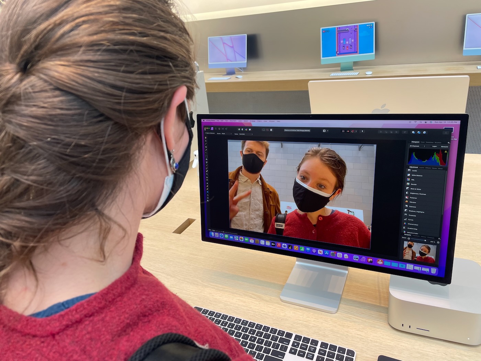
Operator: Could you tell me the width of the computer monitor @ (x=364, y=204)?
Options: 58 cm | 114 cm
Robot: 58 cm
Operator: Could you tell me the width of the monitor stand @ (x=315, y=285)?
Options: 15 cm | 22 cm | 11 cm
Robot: 15 cm
